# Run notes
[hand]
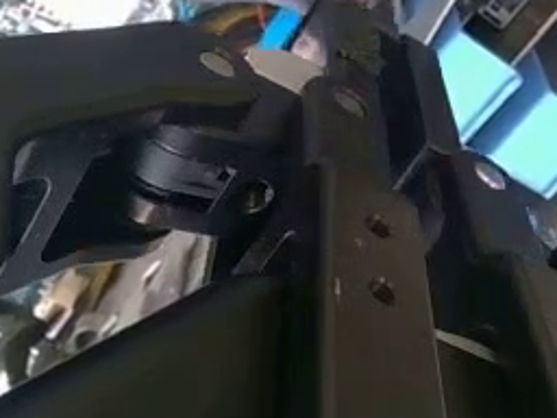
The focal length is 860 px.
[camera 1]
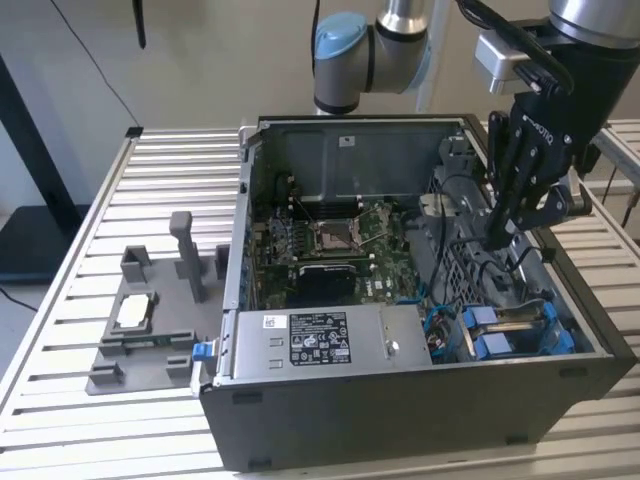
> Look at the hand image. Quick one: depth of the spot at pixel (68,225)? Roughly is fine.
about 105 mm
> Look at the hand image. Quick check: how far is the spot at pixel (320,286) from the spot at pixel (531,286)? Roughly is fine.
about 28 mm
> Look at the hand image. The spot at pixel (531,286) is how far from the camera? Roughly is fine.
about 95 mm
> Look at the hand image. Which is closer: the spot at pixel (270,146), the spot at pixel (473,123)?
the spot at pixel (270,146)
